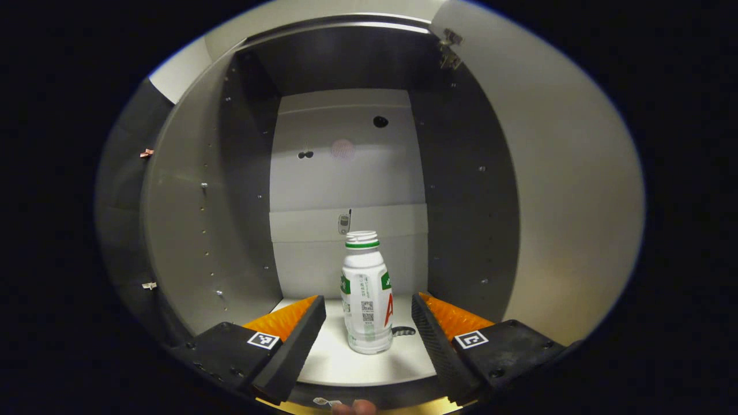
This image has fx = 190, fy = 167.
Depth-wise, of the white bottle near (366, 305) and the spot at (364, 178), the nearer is the white bottle near (366, 305).
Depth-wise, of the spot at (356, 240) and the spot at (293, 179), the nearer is the spot at (356, 240).
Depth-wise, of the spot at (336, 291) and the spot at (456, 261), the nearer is the spot at (456, 261).
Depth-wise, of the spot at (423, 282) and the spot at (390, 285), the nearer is the spot at (390, 285).
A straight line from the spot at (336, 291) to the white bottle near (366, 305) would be 9.0 inches long.
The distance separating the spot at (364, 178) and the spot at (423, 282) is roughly 12.4 inches.
